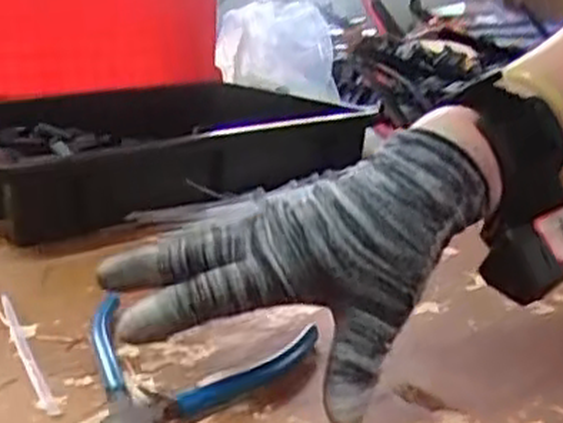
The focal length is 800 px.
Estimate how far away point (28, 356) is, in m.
0.416
